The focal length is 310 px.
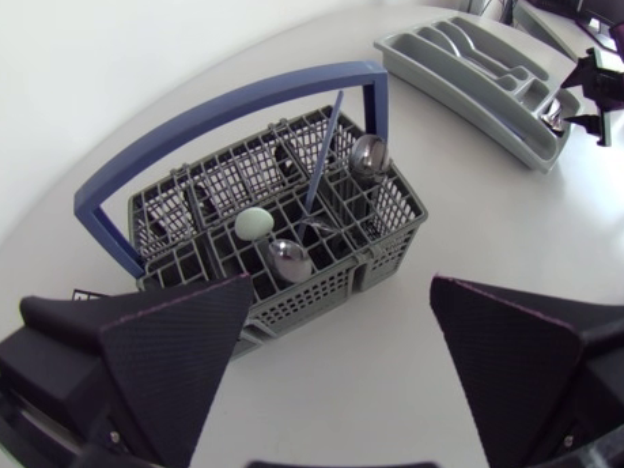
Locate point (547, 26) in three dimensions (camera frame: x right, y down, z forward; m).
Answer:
(0.802, -0.706, 0.644)

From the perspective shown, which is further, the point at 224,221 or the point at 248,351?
the point at 248,351

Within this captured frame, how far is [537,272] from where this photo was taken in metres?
0.300

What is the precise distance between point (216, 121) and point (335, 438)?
28.2 cm

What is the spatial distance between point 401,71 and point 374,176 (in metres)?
0.336

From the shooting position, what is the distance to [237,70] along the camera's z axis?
1.733 feet

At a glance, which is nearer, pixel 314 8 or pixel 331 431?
pixel 331 431

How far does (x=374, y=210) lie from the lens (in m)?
0.224

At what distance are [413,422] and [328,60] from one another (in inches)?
23.01

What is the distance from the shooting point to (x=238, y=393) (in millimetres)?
275

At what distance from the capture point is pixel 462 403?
0.818ft

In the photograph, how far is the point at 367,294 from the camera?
31.3cm

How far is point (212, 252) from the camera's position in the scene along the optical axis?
218mm

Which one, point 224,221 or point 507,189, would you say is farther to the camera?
point 507,189

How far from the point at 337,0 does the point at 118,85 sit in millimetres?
570

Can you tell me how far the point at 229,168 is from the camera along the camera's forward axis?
258 millimetres

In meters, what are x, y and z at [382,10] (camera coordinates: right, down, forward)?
(0.173, -0.583, 0.635)
